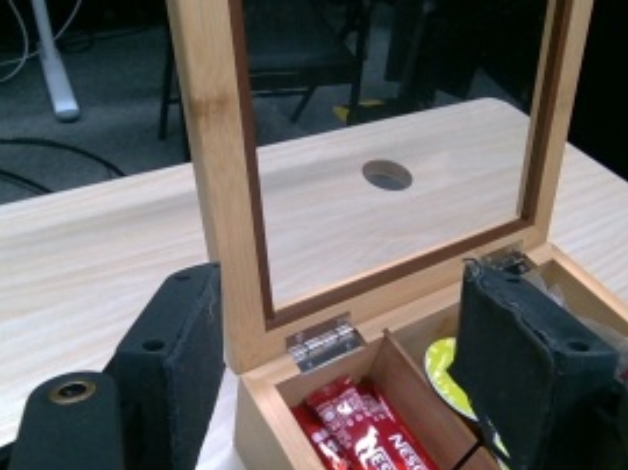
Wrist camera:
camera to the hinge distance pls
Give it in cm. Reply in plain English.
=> The estimated depth of the hinge from the camera is 25 centimeters.
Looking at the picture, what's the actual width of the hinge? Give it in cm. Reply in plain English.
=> The hinge is approximately 2 centimeters in width.
